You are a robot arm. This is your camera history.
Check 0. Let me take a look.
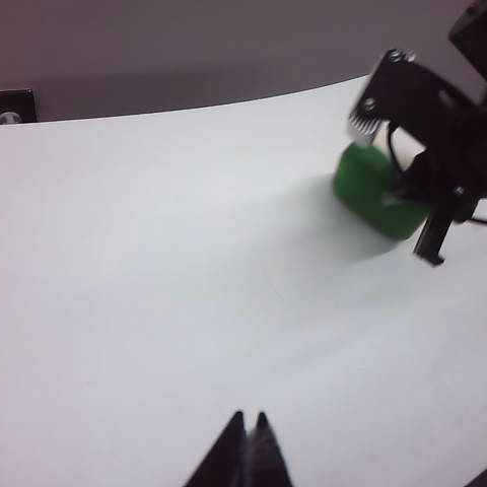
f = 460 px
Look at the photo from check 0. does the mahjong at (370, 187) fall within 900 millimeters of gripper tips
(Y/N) Y
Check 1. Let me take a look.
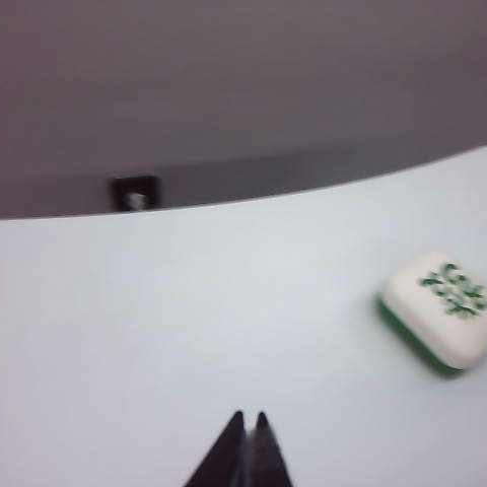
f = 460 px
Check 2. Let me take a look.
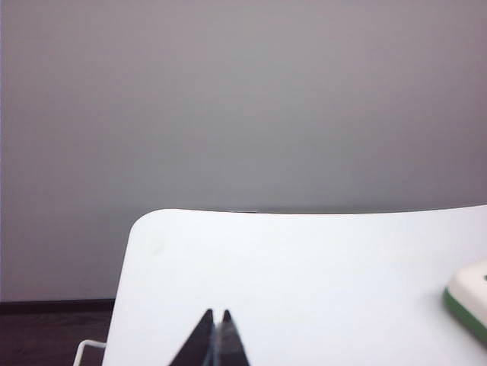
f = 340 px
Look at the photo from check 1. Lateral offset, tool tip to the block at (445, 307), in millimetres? 139 right
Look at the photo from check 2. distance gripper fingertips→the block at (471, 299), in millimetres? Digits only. 361
